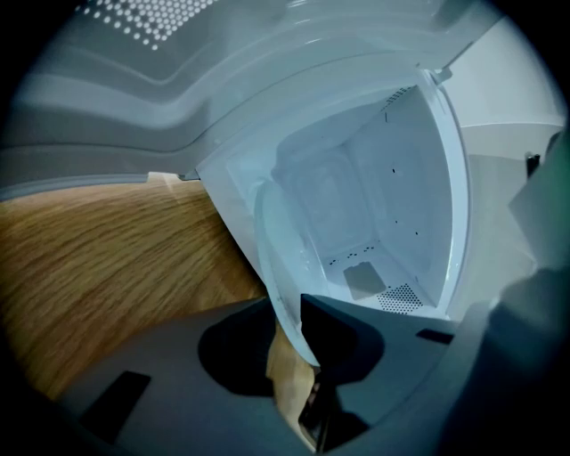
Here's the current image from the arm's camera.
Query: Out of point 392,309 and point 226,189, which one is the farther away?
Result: point 392,309
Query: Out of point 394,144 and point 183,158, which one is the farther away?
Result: point 394,144
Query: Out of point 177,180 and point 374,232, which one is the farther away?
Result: point 374,232
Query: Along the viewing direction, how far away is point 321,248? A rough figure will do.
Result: approximately 38 centimeters
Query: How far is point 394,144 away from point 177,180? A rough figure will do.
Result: approximately 25 centimeters
